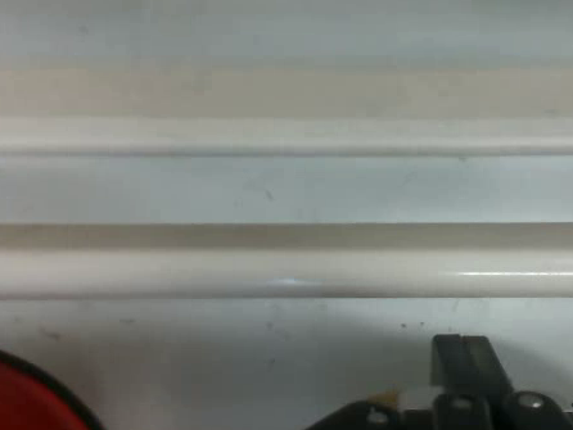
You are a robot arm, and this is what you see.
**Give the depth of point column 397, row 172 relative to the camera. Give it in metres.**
0.309 m.

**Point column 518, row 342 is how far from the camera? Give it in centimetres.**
30.9 cm.

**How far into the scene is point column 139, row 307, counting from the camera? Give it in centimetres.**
31.8 cm.

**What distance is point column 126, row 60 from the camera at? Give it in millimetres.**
315 mm.

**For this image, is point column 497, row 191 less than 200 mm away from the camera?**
No.

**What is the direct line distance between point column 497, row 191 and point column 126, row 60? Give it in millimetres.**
156 mm.

